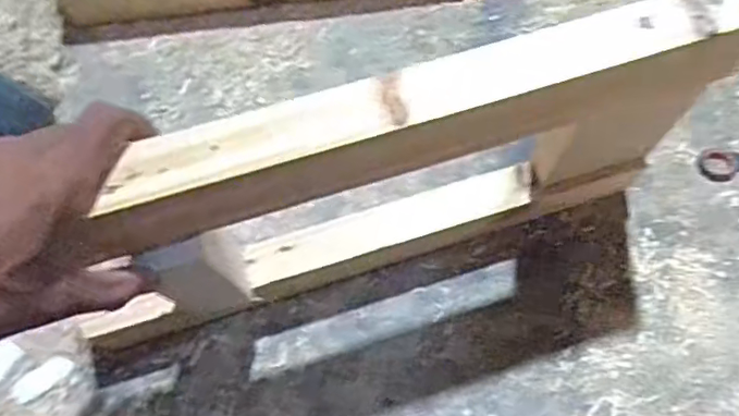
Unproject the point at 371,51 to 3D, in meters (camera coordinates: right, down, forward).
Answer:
(0.003, -0.163, 0.664)

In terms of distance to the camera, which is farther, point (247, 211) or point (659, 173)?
point (659, 173)

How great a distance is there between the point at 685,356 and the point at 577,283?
0.11m

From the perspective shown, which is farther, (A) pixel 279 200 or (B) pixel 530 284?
(B) pixel 530 284

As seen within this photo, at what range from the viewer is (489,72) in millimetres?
344

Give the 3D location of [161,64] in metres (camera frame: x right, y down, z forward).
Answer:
(-0.210, -0.145, 0.660)

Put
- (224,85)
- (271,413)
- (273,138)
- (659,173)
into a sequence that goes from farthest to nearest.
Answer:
(224,85)
(659,173)
(271,413)
(273,138)

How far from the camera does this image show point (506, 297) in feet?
1.81

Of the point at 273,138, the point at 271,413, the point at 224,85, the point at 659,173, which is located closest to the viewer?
the point at 273,138

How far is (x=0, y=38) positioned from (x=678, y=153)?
706 millimetres

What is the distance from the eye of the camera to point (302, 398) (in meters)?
0.53

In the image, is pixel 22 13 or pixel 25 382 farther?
pixel 22 13

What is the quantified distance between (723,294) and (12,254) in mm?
534

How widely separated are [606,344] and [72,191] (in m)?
0.43

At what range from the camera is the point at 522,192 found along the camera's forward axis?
523 mm

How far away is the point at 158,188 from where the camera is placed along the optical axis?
1.068 ft

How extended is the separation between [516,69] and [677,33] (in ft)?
0.30

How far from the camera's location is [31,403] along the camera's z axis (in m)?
0.55

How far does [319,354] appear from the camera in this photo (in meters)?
0.55

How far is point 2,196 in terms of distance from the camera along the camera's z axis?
292mm

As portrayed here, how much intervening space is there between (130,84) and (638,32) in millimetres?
502

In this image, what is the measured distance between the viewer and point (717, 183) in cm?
58.0

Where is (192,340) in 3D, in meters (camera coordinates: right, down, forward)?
(-0.154, 0.115, 0.556)
